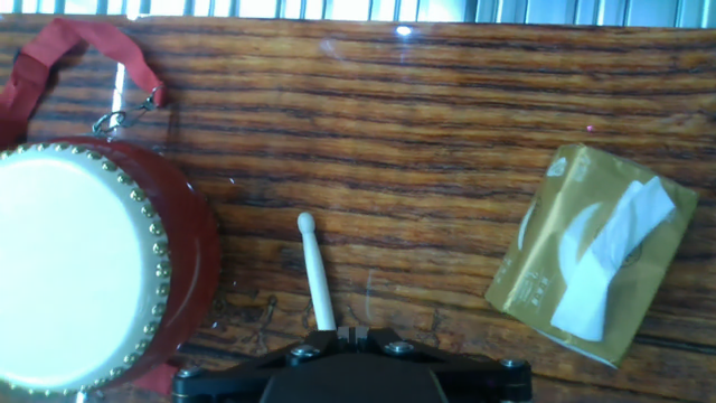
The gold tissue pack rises 7.2 cm from the work surface.
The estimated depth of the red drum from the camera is 32.2 cm.
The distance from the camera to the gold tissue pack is 34.0 cm.
